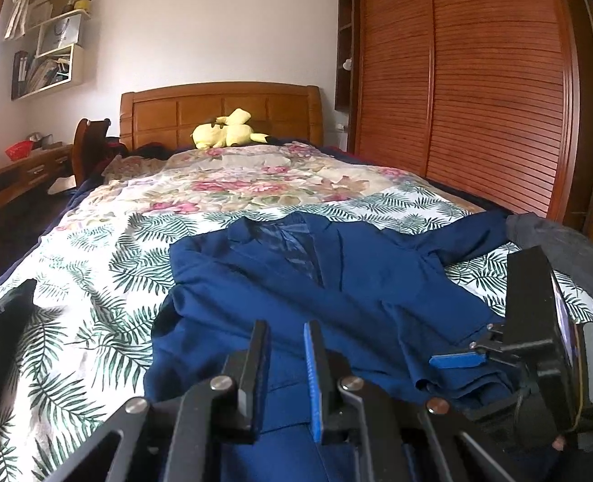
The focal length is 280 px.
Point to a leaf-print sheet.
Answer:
(88,273)

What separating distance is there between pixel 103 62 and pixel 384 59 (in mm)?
1877

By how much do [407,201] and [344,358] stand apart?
0.782m

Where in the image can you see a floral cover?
(246,182)

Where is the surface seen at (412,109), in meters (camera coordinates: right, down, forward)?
(0.583, -0.668, 1.200)

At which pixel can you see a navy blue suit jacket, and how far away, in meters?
(337,283), 0.427 meters

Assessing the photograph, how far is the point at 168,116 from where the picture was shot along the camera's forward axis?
5.255 feet

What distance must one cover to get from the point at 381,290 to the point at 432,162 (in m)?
0.997

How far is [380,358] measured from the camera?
10.33 inches

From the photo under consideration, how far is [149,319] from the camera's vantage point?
318 millimetres

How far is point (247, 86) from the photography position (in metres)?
1.737

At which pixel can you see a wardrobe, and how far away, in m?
[473,91], 0.825 m

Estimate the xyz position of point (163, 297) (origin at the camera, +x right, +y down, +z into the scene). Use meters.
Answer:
(-0.196, 0.081, 0.370)

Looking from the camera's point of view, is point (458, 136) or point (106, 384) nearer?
point (106, 384)

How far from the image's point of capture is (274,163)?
1448mm

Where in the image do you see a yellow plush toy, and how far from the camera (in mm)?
[227,130], 1625 mm

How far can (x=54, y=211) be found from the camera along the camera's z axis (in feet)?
3.044

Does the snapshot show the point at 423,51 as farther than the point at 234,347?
Yes

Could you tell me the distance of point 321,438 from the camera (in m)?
0.063

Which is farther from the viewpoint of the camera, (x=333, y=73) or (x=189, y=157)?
(x=333, y=73)

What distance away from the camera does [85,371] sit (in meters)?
0.213

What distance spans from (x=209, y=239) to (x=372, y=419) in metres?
0.507
